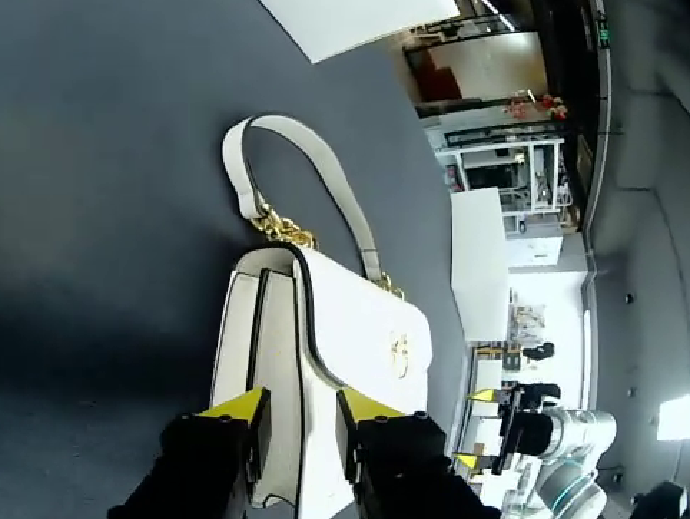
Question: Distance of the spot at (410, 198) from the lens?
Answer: 45.5 cm

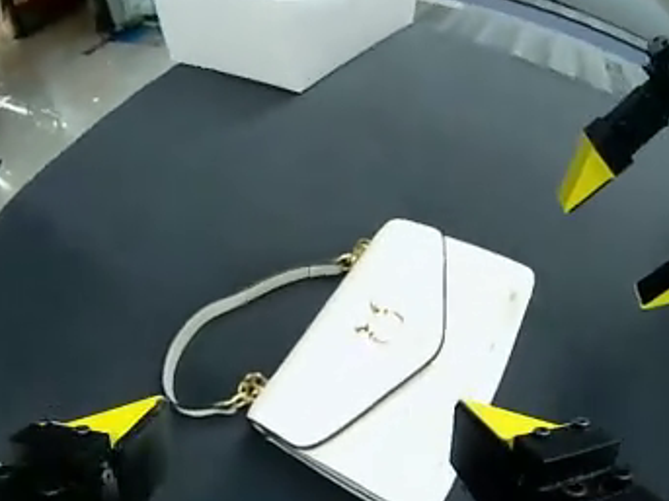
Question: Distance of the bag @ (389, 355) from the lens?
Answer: 25.6 cm

